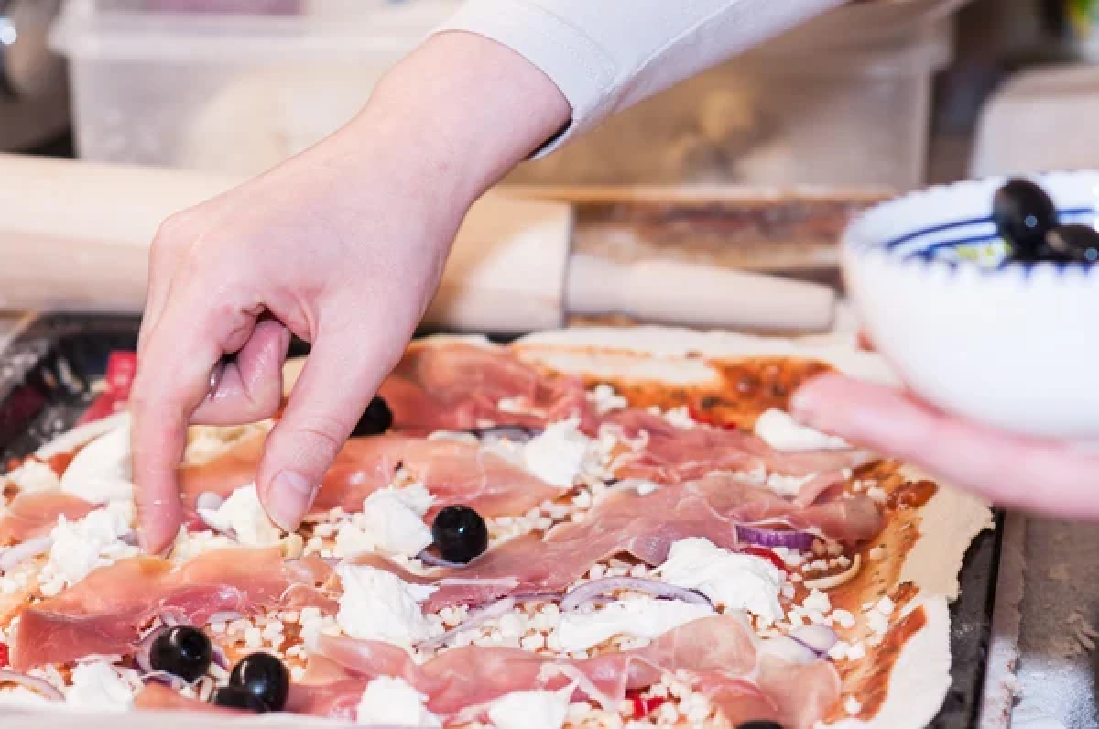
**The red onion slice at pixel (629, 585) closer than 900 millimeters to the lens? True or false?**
true

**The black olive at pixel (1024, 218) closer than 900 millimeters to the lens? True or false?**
true

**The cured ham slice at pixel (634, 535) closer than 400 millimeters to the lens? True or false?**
false

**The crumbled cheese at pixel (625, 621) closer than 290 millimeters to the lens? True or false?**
false

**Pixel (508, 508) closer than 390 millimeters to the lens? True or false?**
false

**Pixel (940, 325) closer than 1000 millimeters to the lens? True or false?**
true

